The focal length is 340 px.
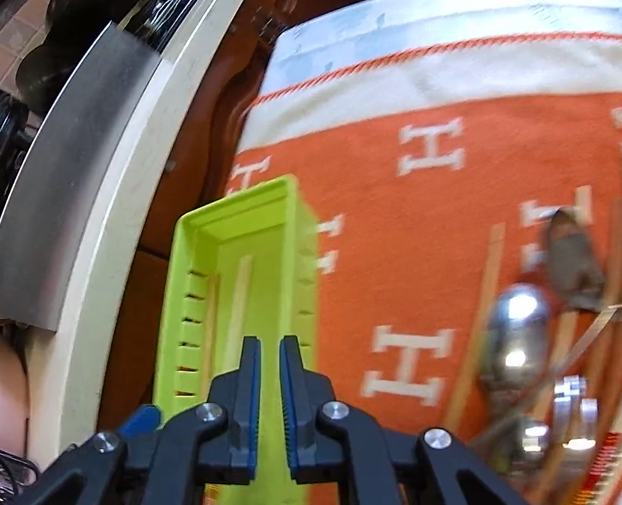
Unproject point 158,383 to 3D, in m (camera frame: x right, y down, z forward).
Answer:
(-0.112, 0.099, 0.218)

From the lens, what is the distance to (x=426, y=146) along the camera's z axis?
22.2 centimetres

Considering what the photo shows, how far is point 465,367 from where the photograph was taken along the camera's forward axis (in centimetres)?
16.4

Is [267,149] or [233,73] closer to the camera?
[267,149]

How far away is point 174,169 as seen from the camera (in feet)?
1.072

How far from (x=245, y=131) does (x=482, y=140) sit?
24.2cm

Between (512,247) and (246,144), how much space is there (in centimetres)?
26.7

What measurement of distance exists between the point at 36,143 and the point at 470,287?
376mm

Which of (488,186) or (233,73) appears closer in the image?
(488,186)

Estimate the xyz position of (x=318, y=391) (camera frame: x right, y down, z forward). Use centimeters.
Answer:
(0.3, 3.9, 8.9)

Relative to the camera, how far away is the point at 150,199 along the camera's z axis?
0.285 m

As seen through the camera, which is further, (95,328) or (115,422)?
(115,422)

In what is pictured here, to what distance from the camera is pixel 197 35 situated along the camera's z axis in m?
0.316

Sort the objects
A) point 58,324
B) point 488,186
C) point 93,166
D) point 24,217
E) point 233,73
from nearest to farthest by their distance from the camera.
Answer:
point 488,186 → point 24,217 → point 58,324 → point 93,166 → point 233,73

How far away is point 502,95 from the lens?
0.652 feet

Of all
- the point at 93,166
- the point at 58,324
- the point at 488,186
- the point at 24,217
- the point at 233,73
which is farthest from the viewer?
the point at 233,73

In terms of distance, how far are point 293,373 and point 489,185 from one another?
0.565 ft

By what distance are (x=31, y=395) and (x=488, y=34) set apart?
0.617 metres

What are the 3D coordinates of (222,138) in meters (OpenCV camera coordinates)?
(-0.108, -0.145, 0.391)

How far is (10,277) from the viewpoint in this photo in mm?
209

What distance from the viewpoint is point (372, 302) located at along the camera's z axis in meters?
0.208

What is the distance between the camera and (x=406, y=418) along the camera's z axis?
17.1cm

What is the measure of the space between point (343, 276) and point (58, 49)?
65.1cm
